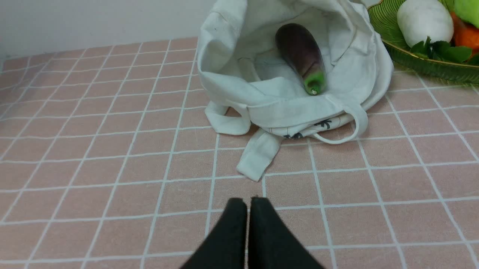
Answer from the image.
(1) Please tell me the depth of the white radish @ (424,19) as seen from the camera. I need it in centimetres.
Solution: 38.7 cm.
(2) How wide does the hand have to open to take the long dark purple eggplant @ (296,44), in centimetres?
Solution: 3.8 cm.
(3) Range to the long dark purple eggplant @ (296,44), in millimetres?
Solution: 401 mm.
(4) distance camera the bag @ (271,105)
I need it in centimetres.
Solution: 29.0 cm.
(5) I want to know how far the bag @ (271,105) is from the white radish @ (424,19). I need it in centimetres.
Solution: 23.4 cm.
